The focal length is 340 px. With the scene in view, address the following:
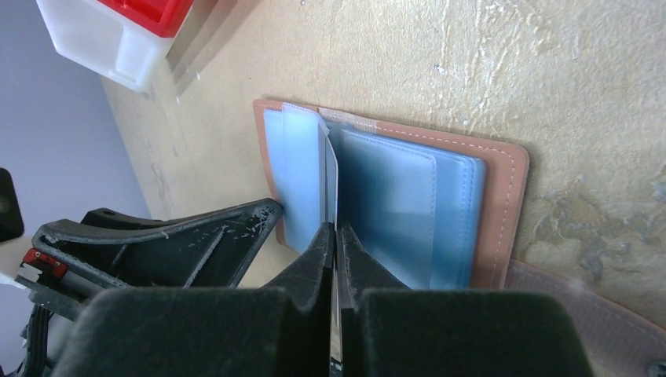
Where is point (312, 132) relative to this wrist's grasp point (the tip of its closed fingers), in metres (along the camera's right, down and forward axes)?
(-0.011, -0.046, 0.020)

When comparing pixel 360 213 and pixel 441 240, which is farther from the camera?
pixel 360 213

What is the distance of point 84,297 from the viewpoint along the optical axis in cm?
17.6

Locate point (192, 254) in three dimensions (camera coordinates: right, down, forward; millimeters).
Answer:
(-85, 34, 196)

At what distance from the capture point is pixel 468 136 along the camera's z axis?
0.381 feet

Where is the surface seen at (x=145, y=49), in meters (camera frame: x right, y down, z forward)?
(-0.137, -0.102, 0.239)

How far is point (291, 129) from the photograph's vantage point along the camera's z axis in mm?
183

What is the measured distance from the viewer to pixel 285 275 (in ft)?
0.286

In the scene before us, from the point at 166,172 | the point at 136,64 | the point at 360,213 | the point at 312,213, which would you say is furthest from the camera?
the point at 166,172

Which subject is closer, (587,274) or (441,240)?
(587,274)

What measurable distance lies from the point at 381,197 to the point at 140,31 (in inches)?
7.50

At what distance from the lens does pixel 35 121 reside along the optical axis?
603mm

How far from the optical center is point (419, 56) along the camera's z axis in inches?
4.76

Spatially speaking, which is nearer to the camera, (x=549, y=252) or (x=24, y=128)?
(x=549, y=252)

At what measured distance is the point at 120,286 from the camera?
0.176 meters

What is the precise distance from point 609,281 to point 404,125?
8.3cm

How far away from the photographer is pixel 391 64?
131mm

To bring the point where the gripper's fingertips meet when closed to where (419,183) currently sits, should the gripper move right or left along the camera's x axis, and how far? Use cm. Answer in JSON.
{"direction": "right", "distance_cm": 3.2}

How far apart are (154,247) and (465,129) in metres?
0.172

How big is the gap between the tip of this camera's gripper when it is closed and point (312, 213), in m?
0.046

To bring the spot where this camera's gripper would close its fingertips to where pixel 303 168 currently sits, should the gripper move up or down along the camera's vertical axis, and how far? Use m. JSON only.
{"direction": "up", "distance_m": 0.029}

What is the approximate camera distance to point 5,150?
58.1cm

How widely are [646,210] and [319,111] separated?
131 mm

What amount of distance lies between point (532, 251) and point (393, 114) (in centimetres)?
7.2

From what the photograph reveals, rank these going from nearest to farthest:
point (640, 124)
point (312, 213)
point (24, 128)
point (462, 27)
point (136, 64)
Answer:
point (640, 124) < point (462, 27) < point (312, 213) < point (136, 64) < point (24, 128)

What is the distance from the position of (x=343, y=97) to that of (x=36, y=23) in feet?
2.448

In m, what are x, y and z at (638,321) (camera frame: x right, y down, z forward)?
(0.085, 0.036, 0.096)
